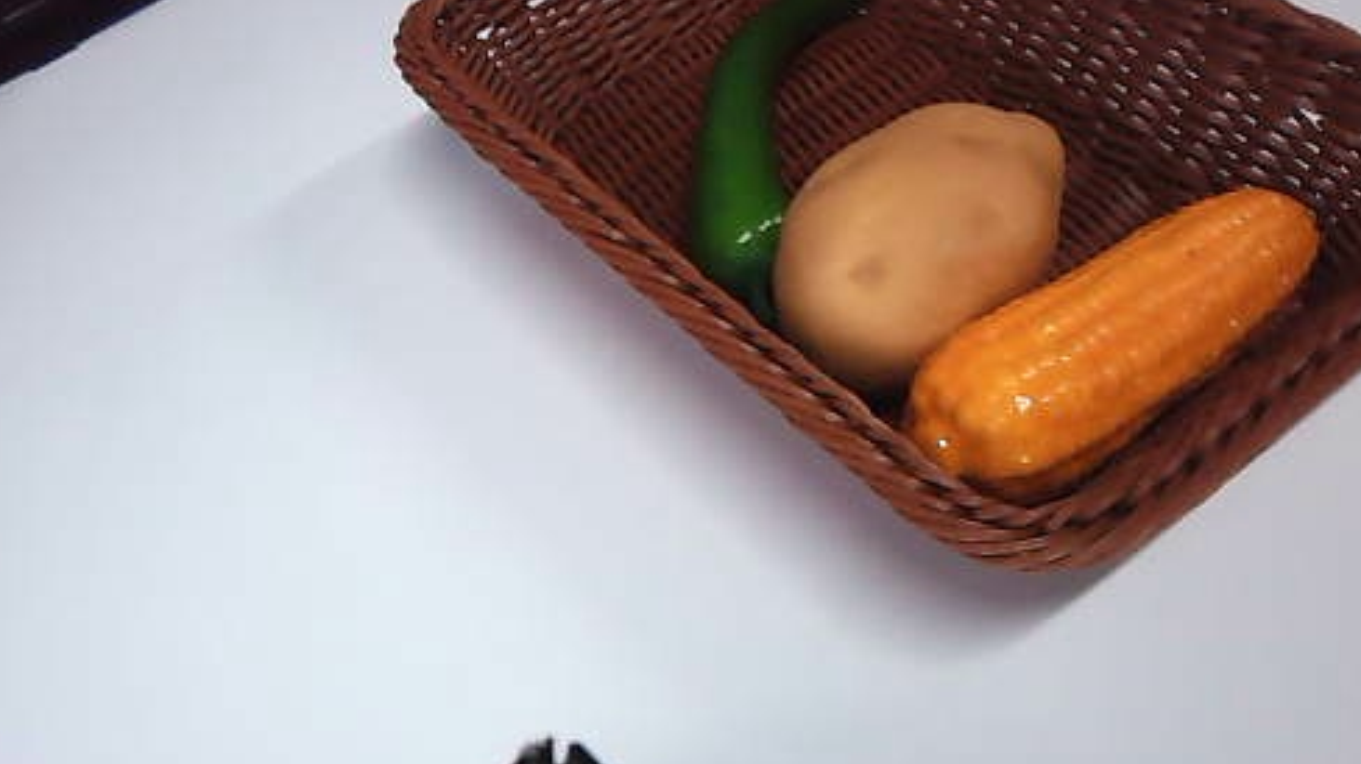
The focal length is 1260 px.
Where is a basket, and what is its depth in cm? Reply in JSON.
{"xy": [1189, 85], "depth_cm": 37.9}
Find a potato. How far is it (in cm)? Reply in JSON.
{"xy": [930, 221], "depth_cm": 32.9}
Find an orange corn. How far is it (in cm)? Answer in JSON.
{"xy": [1047, 383], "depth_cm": 30.6}
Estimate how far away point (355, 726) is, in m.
0.355
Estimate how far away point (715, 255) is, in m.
0.382
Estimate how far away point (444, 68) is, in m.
0.399
